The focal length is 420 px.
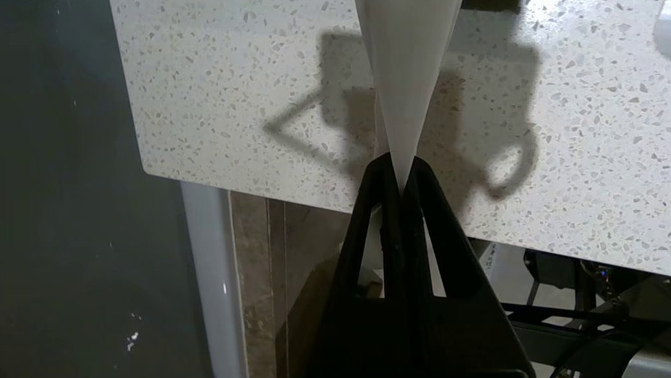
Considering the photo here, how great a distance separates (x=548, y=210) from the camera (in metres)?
0.26

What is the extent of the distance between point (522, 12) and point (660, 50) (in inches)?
2.78

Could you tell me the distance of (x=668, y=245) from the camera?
0.24m

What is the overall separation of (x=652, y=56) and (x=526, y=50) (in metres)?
0.06

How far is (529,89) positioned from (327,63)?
11.7 centimetres

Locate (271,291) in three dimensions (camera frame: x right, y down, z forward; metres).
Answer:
(-0.110, 0.178, 0.748)

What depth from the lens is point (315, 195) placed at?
0.994 ft

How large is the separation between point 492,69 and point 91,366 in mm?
1248

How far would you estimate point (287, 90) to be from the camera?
10.66 inches

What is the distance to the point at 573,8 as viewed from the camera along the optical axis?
20.2cm

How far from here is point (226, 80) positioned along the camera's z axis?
0.921 feet

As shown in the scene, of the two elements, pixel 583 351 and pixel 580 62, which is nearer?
pixel 580 62

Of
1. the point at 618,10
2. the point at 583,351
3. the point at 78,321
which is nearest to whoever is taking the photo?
the point at 618,10

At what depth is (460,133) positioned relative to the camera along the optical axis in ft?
0.82

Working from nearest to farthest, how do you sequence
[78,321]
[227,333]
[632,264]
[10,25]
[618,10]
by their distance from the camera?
[618,10]
[632,264]
[10,25]
[227,333]
[78,321]

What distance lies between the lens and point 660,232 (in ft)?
0.79

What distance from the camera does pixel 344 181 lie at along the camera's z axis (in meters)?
0.29

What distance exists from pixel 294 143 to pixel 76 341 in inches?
41.22

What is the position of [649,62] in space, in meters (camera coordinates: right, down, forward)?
(0.159, -0.064, 0.202)

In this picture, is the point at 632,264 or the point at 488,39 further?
the point at 632,264

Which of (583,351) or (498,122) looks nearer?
(498,122)

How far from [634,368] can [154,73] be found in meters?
0.47

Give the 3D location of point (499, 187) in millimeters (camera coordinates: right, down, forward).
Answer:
(103, -1, 258)
